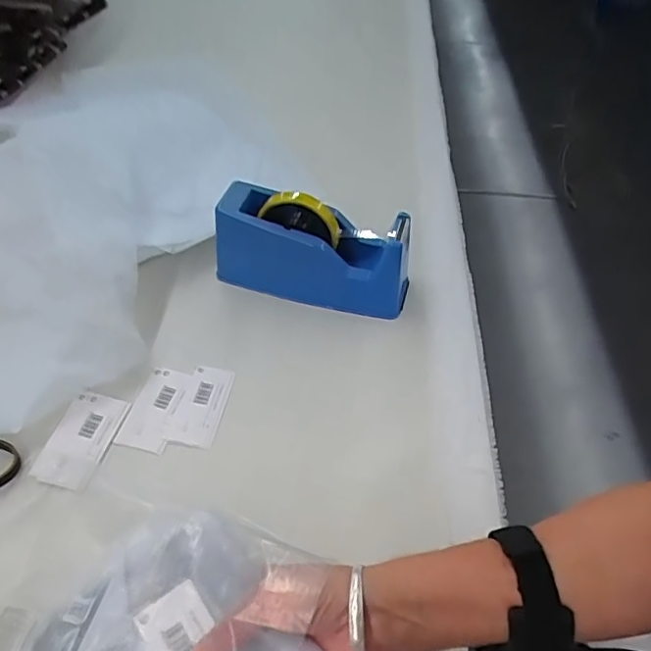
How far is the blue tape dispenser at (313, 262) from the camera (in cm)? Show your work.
Edges: (215, 232), (408, 269)
Actual size ≈ 20.5 cm
Apparent size = √((408 − 215)² + (269 − 232)²) = 197 px
Focal length ≈ 550 px
Distance from the camera = focal length × actual size / apparent size = 550 × 20.5 / 197 = 57.2 cm
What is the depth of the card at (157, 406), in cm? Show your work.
Edges: (168, 368), (138, 449)
Actual size ≈ 7.8 cm
Apparent size = √((168 − 138)² + (449 − 368)²) = 86 px
Distance from the camera = focal length × actual size / apparent size = 550 × 7.8 / 86 = 49.9 cm
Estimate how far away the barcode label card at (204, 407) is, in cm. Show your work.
Edges: (212, 367), (185, 445)
Actual size ≈ 7.5 cm
Apparent size = √((212 − 185)² + (445 − 367)²) = 83 px
Distance from the camera = focal length × actual size / apparent size = 550 × 7.5 / 83 = 49.7 cm
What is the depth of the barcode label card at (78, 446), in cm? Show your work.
Edges: (104, 395), (53, 485)
Actual size ≈ 8.9 cm
Apparent size = √((104 − 53)² + (485 − 395)²) = 103 px
Distance from the camera = focal length × actual size / apparent size = 550 × 8.9 / 103 = 47.5 cm
